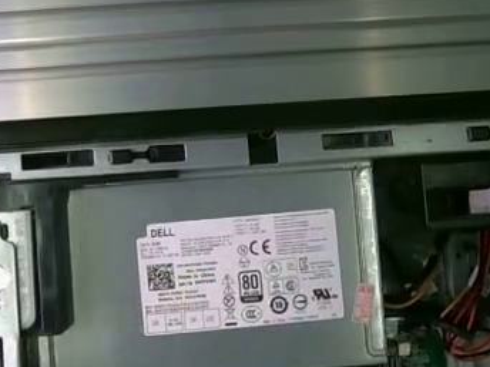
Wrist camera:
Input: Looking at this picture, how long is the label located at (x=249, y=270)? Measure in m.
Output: 0.076 meters
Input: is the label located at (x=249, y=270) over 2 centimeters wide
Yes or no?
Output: yes
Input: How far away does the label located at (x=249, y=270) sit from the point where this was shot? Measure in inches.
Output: 8.5 inches
